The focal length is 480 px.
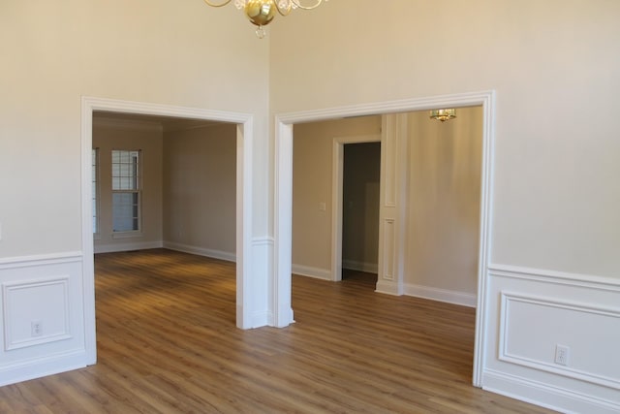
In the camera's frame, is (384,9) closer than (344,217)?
Yes

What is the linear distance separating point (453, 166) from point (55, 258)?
4388 mm

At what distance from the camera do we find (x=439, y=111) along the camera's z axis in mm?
5199

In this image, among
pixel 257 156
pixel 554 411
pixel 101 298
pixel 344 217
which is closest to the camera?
pixel 554 411

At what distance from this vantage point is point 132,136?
1058 centimetres

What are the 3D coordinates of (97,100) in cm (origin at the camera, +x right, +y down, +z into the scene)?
(-170, -85, 387)

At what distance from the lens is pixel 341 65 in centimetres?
438

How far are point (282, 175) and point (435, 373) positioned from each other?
7.70 feet

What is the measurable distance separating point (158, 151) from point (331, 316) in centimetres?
714

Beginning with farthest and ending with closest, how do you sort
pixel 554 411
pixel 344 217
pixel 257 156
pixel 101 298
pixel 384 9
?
pixel 344 217
pixel 101 298
pixel 257 156
pixel 384 9
pixel 554 411

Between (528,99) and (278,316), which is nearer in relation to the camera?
(528,99)

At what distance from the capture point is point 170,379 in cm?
368

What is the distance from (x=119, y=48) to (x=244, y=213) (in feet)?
6.18

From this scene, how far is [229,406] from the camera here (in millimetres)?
3238

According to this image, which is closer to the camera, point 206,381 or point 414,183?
point 206,381

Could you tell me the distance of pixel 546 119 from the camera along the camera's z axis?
10.6 ft

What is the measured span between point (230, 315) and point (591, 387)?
3575 mm

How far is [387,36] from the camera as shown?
13.2ft

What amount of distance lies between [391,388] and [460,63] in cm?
245

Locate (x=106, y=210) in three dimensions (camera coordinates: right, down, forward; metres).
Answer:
(-4.33, 0.08, 10.27)

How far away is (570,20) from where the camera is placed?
311 centimetres

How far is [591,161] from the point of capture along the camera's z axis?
3072mm

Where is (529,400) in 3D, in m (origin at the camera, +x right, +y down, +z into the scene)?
(1.52, 1.34, 3.35)
